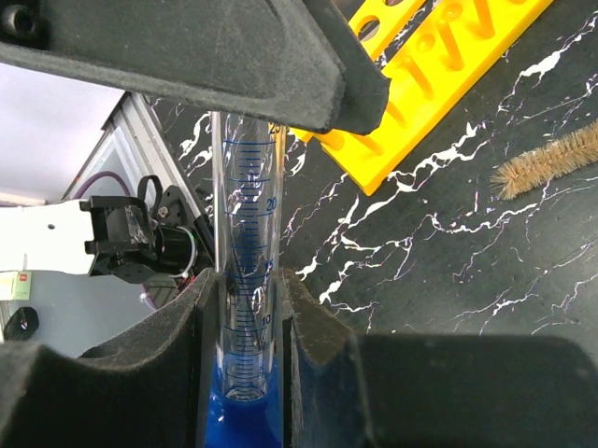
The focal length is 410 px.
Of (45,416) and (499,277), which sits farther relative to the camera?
(499,277)

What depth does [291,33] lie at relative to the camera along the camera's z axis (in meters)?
0.079

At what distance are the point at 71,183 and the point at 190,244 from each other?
390 mm

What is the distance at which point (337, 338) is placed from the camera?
8.1cm

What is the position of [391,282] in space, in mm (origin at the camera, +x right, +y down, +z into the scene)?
(83, 53, 374)

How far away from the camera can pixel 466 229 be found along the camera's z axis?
1.141 feet

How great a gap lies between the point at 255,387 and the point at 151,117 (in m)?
0.574

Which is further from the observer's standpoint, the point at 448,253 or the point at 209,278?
the point at 448,253

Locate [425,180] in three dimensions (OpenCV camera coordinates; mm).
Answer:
(112, -39, 372)

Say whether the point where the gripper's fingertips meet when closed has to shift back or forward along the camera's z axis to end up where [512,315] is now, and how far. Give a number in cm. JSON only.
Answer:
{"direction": "forward", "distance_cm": 17.2}

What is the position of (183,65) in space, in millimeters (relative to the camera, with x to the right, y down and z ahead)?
(-25, -34, 84)

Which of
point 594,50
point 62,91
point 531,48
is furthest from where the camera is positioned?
point 62,91

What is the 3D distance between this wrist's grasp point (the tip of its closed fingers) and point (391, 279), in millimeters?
251

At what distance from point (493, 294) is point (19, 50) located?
339 mm

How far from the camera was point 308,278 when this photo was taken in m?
0.421

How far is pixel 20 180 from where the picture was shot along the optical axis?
66.8 cm

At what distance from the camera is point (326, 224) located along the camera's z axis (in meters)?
0.420

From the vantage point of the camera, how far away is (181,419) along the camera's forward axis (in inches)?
2.88

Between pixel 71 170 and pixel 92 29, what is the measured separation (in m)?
0.727

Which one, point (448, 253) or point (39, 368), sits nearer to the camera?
point (39, 368)

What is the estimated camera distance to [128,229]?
1.339ft

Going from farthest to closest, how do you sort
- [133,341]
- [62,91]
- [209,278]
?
[62,91] → [209,278] → [133,341]

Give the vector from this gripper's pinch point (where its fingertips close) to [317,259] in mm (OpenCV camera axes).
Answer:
(37, 18, 271)

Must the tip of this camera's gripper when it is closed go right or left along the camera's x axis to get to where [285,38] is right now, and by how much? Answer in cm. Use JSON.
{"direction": "right", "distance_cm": 1.7}

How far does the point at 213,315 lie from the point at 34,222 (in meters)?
0.332

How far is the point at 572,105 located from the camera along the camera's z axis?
0.321 m
